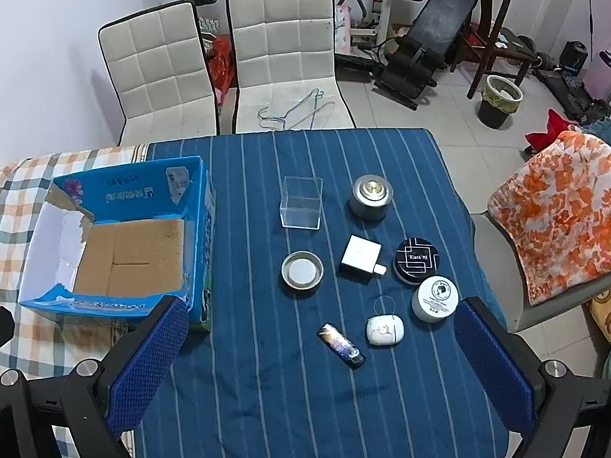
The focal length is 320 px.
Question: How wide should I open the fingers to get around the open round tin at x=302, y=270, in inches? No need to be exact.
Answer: Around 3 inches across.

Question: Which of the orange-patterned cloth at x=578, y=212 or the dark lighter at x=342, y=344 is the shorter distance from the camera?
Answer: The dark lighter is closer.

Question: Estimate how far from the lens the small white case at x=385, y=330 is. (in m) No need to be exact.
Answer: Maybe 0.44 meters.

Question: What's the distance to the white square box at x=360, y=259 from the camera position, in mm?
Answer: Maybe 498 millimeters.

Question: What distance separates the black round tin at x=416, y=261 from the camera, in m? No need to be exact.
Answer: It's roughly 0.50 meters from the lens.

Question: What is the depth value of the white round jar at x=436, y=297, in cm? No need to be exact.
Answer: Depth: 45 centimeters.

